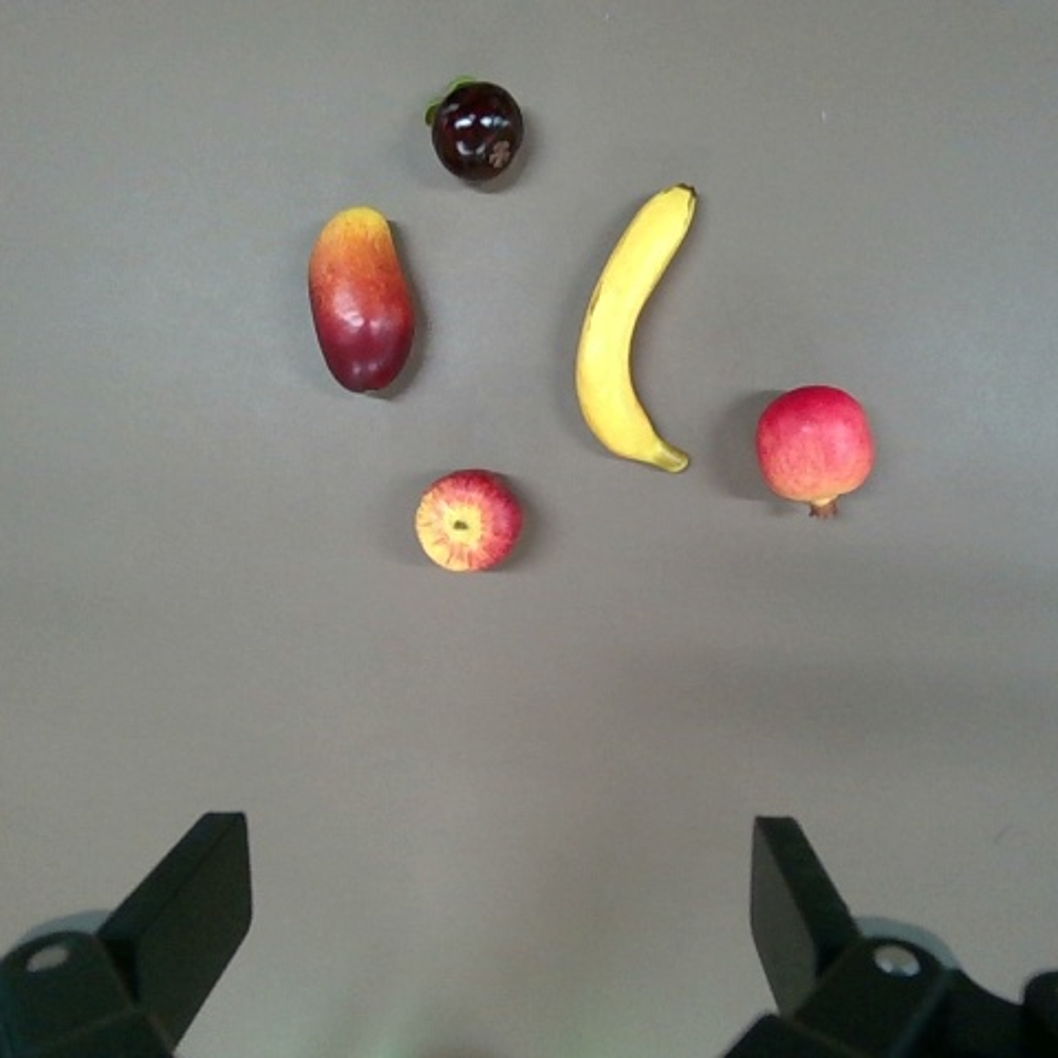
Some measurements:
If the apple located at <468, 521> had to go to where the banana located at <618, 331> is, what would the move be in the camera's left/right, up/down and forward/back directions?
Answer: Right 10.0 centimetres, up 12.7 centimetres, forward 0.4 centimetres.
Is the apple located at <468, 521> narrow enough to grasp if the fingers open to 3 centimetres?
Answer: No.
